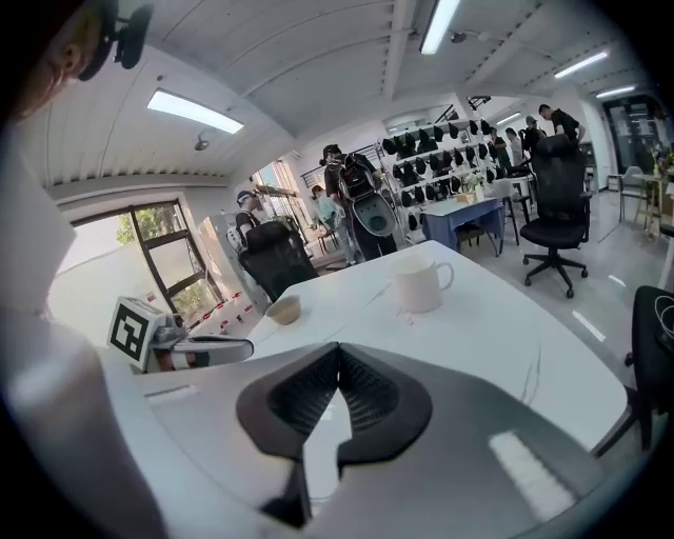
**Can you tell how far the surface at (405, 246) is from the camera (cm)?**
The surface at (405, 246) sits about 281.3 centimeters away.

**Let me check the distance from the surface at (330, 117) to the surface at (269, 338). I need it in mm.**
The distance is about 3595 millimeters.

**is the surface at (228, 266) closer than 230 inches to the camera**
yes

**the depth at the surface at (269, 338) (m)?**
Approximately 0.402 meters.

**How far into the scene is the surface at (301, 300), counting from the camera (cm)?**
56.5 centimeters.

